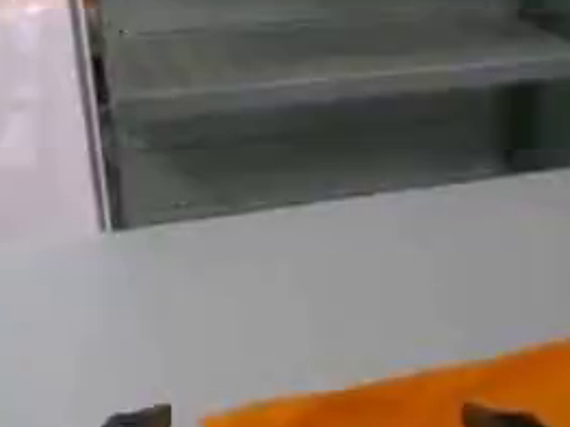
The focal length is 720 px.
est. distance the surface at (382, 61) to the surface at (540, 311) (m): 0.8
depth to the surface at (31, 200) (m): 1.6
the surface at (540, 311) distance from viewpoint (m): 0.4
